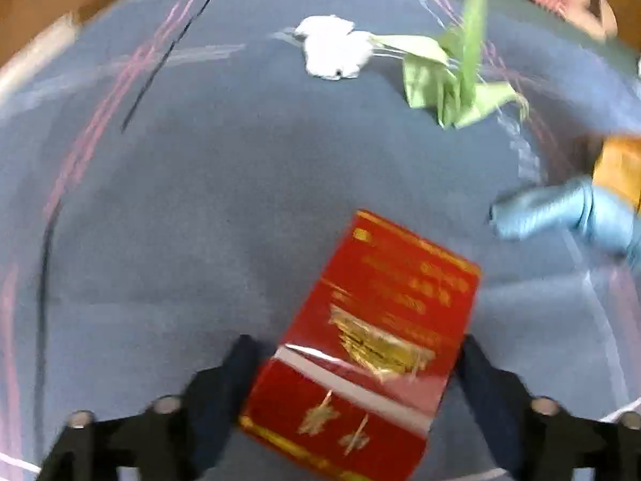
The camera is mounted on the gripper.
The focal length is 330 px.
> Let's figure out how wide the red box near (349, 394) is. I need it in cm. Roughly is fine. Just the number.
5
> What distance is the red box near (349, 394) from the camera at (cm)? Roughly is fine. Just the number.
9
